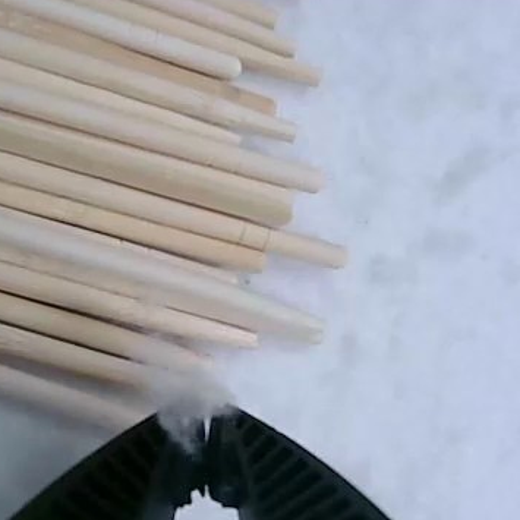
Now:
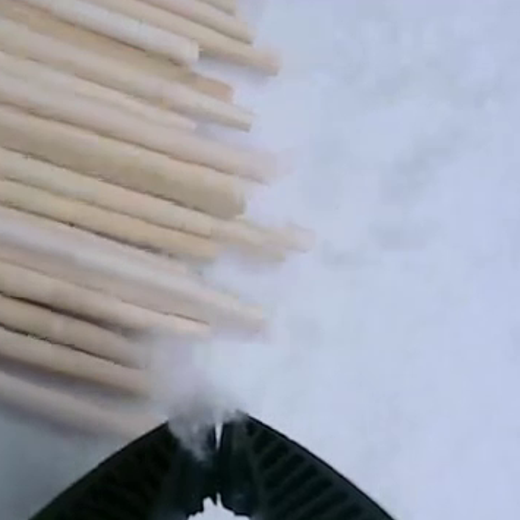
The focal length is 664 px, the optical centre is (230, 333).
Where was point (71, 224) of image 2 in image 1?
[117, 238]
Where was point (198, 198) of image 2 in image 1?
[242, 209]
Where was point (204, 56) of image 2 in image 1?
[245, 70]
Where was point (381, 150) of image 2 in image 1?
[424, 158]
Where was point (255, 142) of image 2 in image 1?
[297, 154]
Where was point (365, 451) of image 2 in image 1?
[416, 463]
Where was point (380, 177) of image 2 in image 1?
[424, 186]
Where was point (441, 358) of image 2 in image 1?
[492, 367]
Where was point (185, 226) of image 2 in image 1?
[229, 237]
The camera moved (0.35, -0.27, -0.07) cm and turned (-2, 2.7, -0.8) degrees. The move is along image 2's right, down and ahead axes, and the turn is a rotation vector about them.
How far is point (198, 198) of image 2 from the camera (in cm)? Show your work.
In image 1: (242, 209)
Lens distortion: small
Corrected for the turn = (242, 209) rotated by (2, -2.7, 0.8) degrees = (213, 185)
Shift in x = 213 - 198 = 15 px
Pixels from centre = 213 - 230 = -17 px
Depth = (focal length * move right - pixels from centre * move ahead) / shift = (664 * 0.35 - (-17) * (-0.07)) / 15 = (232.4 - 1.19) / 15 = 231.21 / 15 = 15.4 cm
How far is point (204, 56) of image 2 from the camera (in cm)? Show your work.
In image 1: (245, 70)
Lens distortion: small
Corrected for the turn = (245, 70) rotated by (2, -2.7, 0.8) degrees = (218, 43)
Shift in x = 218 - 204 = 14 px
Pixels from centre = 218 - 230 = -12 px
Depth = (focal length * move right - pixels from centre * move ahead) / shift = (664 * 0.35 - (-12) * (-0.07)) / 14 = (232.4 - 0.84) / 14 = 231.56 / 14 = 16.5 cm
